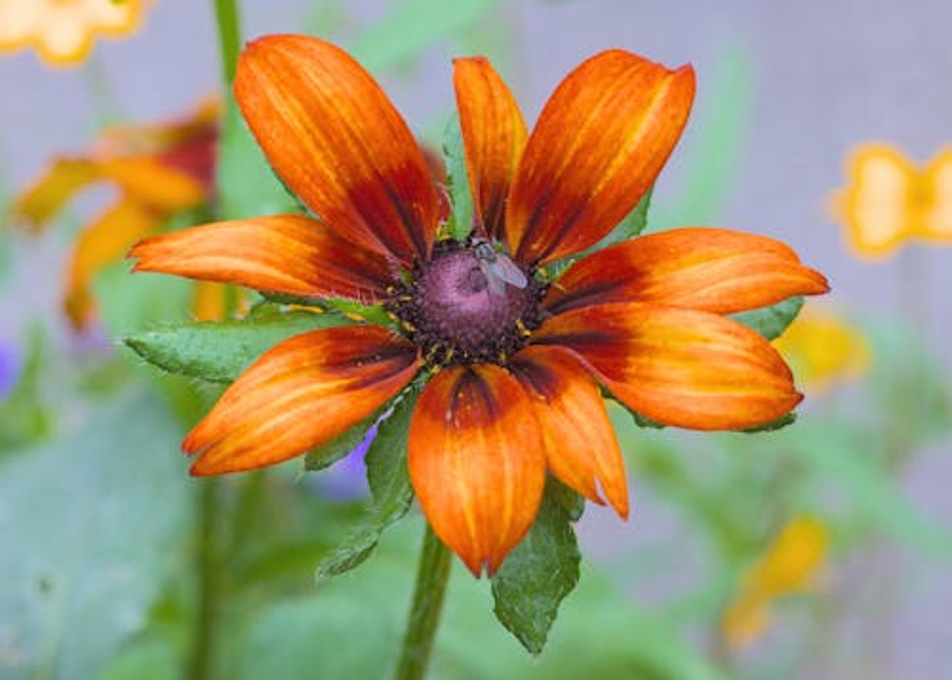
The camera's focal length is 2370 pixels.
- How wide is the orange flower @ [486, 294], for grasping purposes?
- That'd be about 0.072 m.
- How far from the camera would you say the fly @ [499, 269] is?
- Around 0.273 m.
- Report the longest visible dimension of the orange petal @ [688, 273].
- close to 0.030 m
